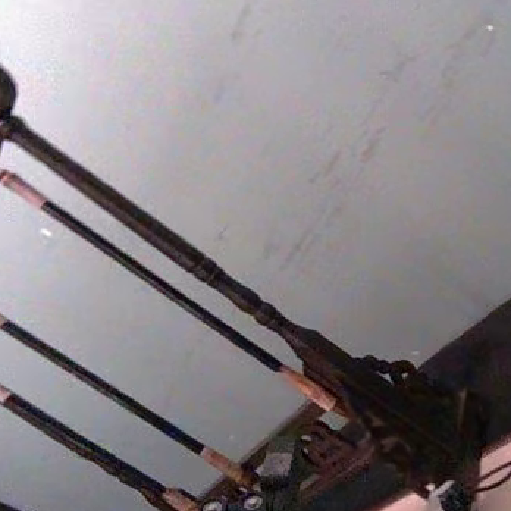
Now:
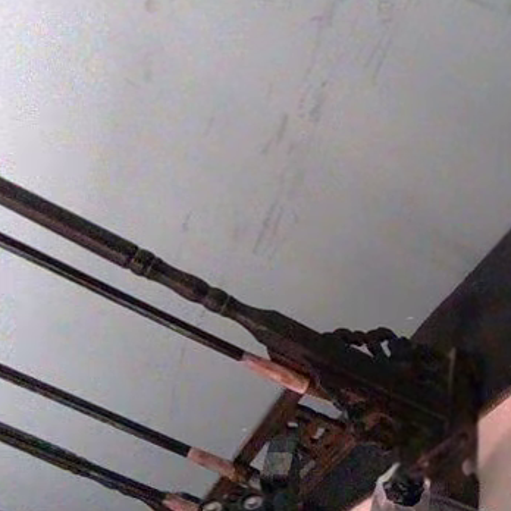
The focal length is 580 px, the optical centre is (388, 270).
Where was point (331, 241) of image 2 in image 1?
[356, 271]
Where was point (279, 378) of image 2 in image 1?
[310, 392]
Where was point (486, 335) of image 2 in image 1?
[494, 381]
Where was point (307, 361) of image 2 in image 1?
[338, 382]
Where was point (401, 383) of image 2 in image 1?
[417, 414]
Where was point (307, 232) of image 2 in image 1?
[335, 259]
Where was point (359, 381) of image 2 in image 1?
[381, 406]
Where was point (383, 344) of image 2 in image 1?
[404, 375]
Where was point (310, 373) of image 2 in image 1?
[339, 393]
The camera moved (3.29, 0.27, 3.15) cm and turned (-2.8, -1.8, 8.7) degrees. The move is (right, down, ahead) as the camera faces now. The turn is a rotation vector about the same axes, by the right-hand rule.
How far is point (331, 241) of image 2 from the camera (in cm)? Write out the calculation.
In image 1: (356, 271)
Lens distortion: small
Without the rotation = (356, 271) rotated by (2.8, 1.8, -8.7) degrees = (373, 246)
Shift in x = 373 - 331 = 42 px
Pixels from centre = 373 - 388 = -15 px
Depth = (focal length * move right - pixels from centre * move ahead) / shift = (580 * 3.29 - (-15) * 3.15) / 42 = (1908.2 - (-47.25)) / 42 = 1955.45 / 42 = 46.6 cm
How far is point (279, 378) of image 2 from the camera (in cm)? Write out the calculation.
In image 1: (310, 392)
Lens distortion: small
Without the rotation = (310, 392) rotated by (2.8, 1.8, -8.7) degrees = (346, 371)
Shift in x = 346 - 279 = 67 px
Pixels from centre = 346 - 388 = -42 px
Depth = (focal length * move right - pixels from centre * move ahead) / shift = (580 * 3.29 - (-42) * 3.15) / 67 = (1908.2 - (-132.3)) / 67 = 2040.5 / 67 = 30.5 cm
